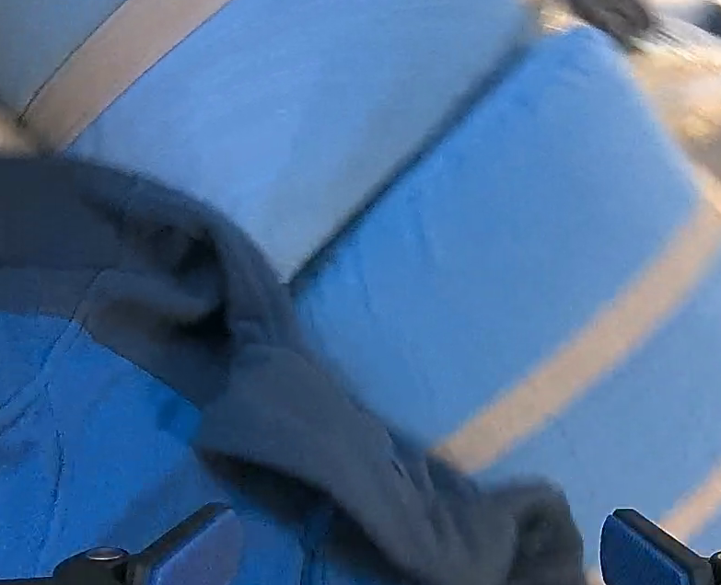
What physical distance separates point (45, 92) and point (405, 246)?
286 mm

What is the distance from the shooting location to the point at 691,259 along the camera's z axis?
0.529m

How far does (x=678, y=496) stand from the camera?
58.5 cm

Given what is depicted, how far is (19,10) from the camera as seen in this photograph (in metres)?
0.399

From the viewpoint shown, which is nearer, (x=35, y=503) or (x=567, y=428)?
(x=35, y=503)

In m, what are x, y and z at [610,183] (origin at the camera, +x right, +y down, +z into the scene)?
(0.192, -0.088, 0.506)

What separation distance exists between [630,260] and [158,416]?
0.374 metres

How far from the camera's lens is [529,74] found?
1.644 ft

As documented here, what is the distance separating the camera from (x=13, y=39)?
40.9cm

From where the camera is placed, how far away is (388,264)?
517 millimetres

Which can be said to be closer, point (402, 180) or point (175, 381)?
point (175, 381)

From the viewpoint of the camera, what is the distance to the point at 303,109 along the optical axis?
455 mm

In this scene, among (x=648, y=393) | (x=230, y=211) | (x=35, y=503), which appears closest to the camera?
(x=35, y=503)

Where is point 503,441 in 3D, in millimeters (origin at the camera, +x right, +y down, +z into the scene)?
(118, 123, 550)

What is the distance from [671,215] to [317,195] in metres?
0.285

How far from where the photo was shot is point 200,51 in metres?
0.426

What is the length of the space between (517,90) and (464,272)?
0.147m

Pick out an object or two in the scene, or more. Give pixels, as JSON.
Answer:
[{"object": "dark navy-grey band", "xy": [331, 439]}]
